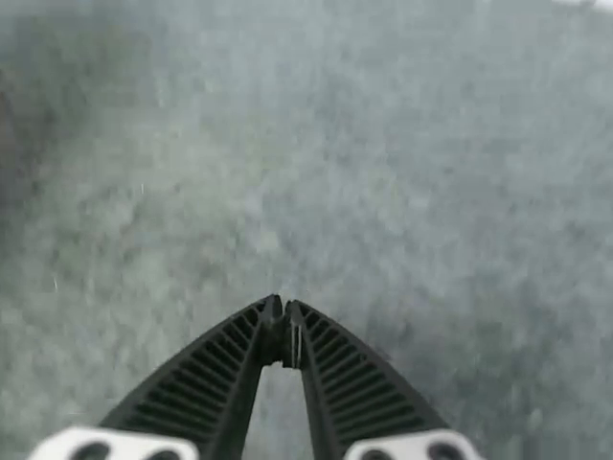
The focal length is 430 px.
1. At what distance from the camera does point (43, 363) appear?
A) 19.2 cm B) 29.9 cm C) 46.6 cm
A) 19.2 cm
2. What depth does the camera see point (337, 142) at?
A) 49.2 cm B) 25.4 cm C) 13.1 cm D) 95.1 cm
B) 25.4 cm
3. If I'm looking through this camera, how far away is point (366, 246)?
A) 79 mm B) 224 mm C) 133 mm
B) 224 mm
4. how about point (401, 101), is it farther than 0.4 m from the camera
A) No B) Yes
A) No
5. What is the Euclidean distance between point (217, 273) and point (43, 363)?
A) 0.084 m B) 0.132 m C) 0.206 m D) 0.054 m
A) 0.084 m
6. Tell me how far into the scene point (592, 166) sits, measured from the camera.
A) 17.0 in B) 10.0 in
B) 10.0 in
